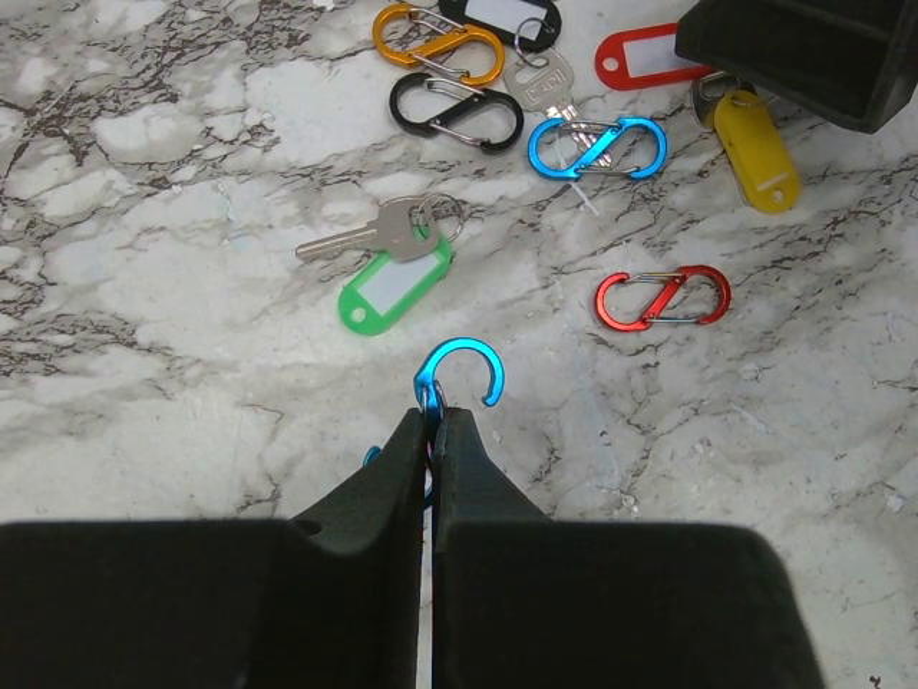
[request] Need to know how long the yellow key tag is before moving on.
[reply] 4.8 centimetres
